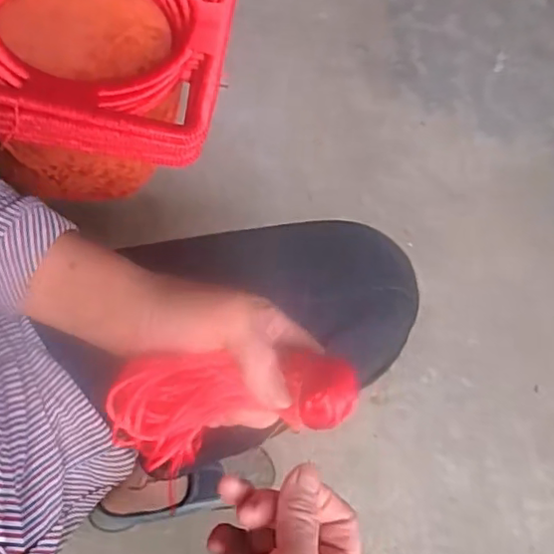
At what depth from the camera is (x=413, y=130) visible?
1105 mm

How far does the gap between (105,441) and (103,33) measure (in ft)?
1.725

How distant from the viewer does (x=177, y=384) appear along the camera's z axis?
337mm

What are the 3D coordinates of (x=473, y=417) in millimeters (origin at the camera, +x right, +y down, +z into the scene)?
(263, 197, 918)

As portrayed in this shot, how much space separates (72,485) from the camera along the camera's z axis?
422 mm

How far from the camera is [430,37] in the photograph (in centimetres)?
119.9

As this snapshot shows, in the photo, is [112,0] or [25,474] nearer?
[25,474]

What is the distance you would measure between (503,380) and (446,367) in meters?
0.081

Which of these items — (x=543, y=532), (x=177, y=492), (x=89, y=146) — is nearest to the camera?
(x=89, y=146)

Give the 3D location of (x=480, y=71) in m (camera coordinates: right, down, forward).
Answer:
(0.367, -0.395, 1.201)

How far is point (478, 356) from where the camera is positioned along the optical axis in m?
0.952

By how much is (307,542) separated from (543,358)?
74.9cm

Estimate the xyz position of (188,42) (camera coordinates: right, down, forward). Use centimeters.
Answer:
(-10.8, -27.3, 66.5)

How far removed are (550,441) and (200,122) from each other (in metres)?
0.675

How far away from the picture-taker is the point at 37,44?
2.232ft

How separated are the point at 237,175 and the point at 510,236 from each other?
0.453 meters

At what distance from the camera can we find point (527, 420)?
36.58 inches

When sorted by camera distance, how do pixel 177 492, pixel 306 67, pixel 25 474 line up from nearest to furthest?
pixel 25 474
pixel 177 492
pixel 306 67

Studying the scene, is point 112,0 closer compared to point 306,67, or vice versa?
point 112,0

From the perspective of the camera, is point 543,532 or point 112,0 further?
point 543,532

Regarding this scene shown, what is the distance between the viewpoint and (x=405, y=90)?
1148mm

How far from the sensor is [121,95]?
0.624 metres

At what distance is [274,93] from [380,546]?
2.439ft
